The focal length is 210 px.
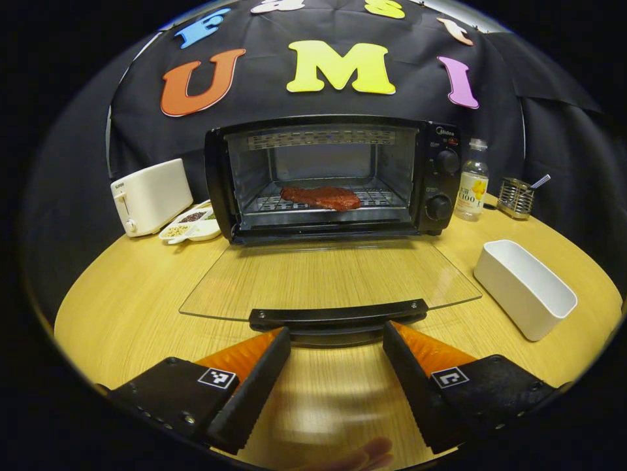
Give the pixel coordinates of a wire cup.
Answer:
[516, 196]

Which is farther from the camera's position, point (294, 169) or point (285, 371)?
point (294, 169)

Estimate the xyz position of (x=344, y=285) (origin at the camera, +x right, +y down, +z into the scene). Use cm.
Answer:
(3.2, 5.9, 21.0)

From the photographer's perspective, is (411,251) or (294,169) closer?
(411,251)

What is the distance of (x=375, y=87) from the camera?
448mm

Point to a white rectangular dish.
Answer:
(524, 288)

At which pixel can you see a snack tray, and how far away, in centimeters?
[191,226], 35.6 centimeters

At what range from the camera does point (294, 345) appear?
0.483ft

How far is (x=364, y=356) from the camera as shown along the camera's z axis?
0.131 m

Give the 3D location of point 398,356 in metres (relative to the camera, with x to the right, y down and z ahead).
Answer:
(0.048, 0.082, 0.097)

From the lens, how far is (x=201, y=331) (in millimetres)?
154

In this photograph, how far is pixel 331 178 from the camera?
424 millimetres

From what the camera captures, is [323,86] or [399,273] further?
[323,86]

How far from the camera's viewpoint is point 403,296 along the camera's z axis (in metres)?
0.185

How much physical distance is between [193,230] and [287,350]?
12.16 inches

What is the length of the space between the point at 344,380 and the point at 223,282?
17.5 cm

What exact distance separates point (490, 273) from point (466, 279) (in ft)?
0.111

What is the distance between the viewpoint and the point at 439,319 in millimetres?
150

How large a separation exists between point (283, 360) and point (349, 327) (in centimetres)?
5.6

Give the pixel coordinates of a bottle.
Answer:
(472, 180)

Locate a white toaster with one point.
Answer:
[150,195]

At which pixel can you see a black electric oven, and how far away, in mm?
(328, 176), 430 mm

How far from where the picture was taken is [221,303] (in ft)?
0.625
